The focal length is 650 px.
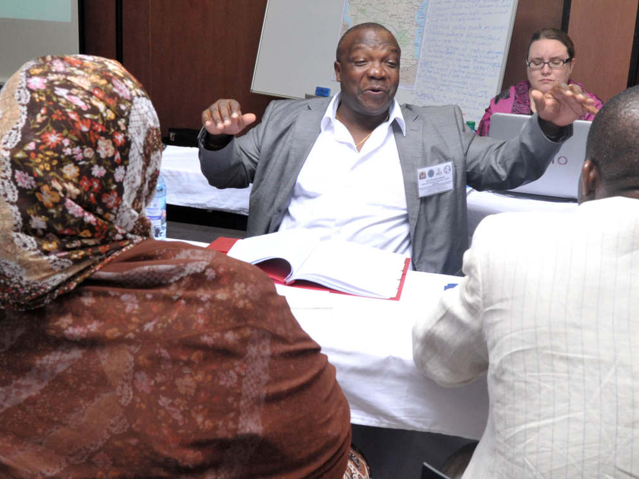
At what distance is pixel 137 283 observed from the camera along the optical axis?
856 mm

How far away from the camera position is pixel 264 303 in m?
0.89

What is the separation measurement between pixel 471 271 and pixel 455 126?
4.45 feet

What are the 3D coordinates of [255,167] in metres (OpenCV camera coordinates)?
(-0.23, -0.25, 2.30)

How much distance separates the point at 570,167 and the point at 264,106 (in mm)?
3417

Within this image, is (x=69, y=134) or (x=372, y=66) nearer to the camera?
(x=69, y=134)

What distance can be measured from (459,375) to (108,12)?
17.2ft

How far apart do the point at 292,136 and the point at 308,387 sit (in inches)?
55.3

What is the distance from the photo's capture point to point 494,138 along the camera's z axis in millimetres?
2316

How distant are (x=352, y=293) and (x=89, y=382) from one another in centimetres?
75

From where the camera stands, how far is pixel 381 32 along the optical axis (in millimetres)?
2225

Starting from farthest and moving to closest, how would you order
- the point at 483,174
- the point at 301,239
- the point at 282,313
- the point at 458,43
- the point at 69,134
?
the point at 458,43 > the point at 483,174 > the point at 301,239 > the point at 282,313 > the point at 69,134

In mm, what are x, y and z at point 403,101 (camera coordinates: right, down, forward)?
(576, -943, 4429)

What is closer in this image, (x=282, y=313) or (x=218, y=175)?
(x=282, y=313)

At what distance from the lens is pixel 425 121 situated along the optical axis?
7.31 ft

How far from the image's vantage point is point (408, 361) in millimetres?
1227

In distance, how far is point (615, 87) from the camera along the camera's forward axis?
14.3 feet

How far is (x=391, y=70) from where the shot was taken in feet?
7.23

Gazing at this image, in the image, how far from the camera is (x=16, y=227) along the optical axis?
0.76 metres

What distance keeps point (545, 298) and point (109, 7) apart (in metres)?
5.41

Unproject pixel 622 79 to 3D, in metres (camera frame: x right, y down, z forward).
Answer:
(2.06, -1.09, 4.34)

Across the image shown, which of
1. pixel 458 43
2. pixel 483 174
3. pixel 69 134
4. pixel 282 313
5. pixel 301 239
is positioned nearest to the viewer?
pixel 69 134

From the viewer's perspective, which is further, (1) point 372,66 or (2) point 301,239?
(1) point 372,66
